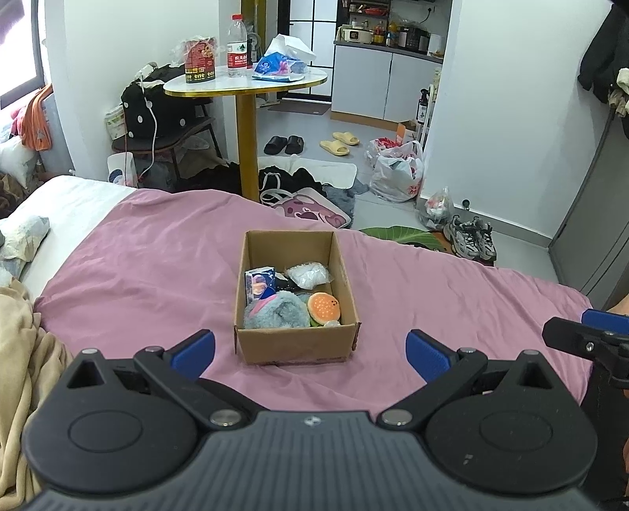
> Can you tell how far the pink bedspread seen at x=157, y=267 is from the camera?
Approximately 20.6 in.
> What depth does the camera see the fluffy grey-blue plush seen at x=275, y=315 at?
Approximately 14.7 in.
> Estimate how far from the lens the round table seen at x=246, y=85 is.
Approximately 26.6 in.
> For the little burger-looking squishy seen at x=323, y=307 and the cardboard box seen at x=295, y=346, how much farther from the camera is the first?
Approximately 2.9 in.
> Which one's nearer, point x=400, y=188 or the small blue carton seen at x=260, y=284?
The small blue carton seen at x=260, y=284.
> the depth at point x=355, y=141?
Approximately 80.2 in.
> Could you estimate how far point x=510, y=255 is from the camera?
Approximately 50.8 in.
